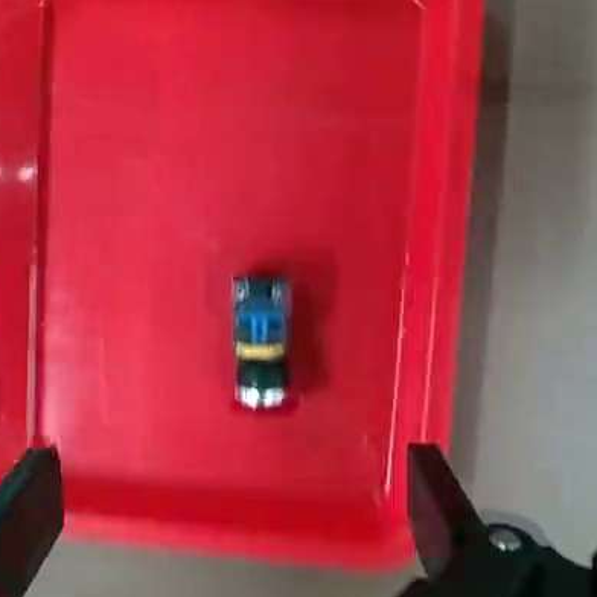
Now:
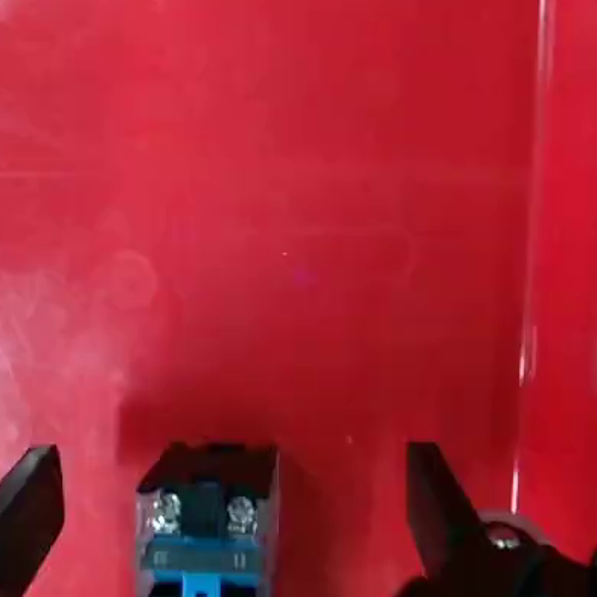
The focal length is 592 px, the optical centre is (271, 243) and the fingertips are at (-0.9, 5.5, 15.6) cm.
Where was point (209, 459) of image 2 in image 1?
[259, 272]
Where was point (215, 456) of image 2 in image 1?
[261, 271]
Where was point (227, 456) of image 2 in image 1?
[267, 270]
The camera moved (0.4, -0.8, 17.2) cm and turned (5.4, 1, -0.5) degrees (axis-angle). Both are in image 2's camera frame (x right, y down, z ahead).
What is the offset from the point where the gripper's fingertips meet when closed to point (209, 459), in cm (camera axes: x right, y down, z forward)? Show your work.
Same point in image 1: (259, 272)
Lens distortion: small
Without the rotation = (259, 272) rotated by (-5.4, -1, 0.5) degrees = (248, 328)
Parallax in y = 328 - 459 = -131 px
Pixels from centre = 328 - 243 = 85 px
Depth = (focal length * move down - pixels from centre * move ahead) / parallax = (592 * (-0.8) - 85 * 17.2) / (-131) = (-473.6 - 1462) / (-131) = -1935.6 / (-131) = 14.8 cm
Right of the camera = (x - centre x) * depth / focal length = (209 - 271) * 14.8 / 592 = -1.6 cm
Down from the camera = (y - centre y) * depth / focal length = (459 - 243) * 14.8 / 592 = 5.4 cm
From the fingertips = (right, down, depth) - fingertips = (-1.6, 5.4, 14.8) - (-0.9, 5.5, 15.6) = (-0.7, -0.1, -0.8) cm
Would the fingertips close on that exact spot? yes
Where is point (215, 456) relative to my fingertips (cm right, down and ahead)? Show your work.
Same point in image 1: (261, 271)
Lens distortion: small
Without the rotation = (261, 271) rotated by (-5.4, -1, 0.5) degrees = (250, 327)
Parallax in y = 327 - 456 = -129 px
Pixels from centre = 327 - 243 = 84 px
Depth = (focal length * move down - pixels from centre * move ahead) / parallax = (592 * (-0.8) - 84 * 17.2) / (-129) = (-473.6 - 1444.8) / (-129) = -1918.4 / (-129) = 14.9 cm
Right of the camera = (x - centre x) * depth / focal length = (215 - 271) * 14.9 / 592 = -1.4 cm
Down from the camera = (y - centre y) * depth / focal length = (456 - 243) * 14.9 / 592 = 5.4 cm
From the fingertips = (right, down, depth) - fingertips = (-1.4, 5.4, 14.9) - (-0.9, 5.5, 15.6) = (-0.5, -0.1, -0.7) cm
Would the fingertips close on that exact spot? yes
